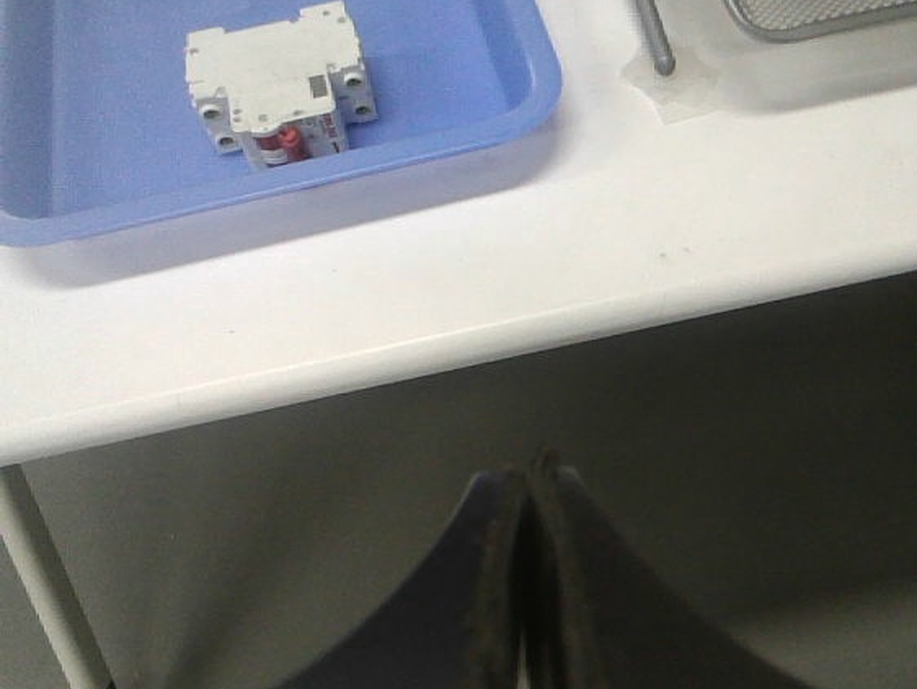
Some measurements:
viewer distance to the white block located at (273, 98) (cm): 34.9
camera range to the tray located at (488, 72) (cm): 39.9
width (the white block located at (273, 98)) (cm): 7.6
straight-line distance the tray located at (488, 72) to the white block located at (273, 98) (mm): 108
